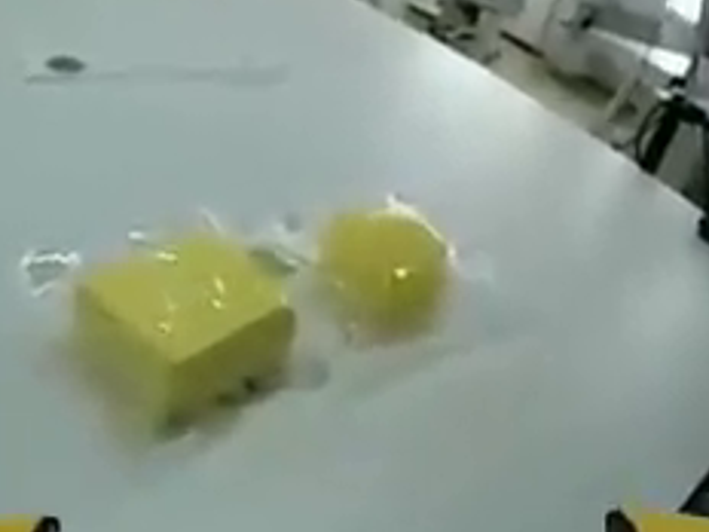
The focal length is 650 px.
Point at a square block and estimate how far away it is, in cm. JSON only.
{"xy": [178, 328], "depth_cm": 27.6}
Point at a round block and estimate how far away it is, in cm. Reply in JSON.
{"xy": [383, 270], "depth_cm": 37.4}
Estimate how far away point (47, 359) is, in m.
0.284
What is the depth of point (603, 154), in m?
0.833
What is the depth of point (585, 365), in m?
0.407
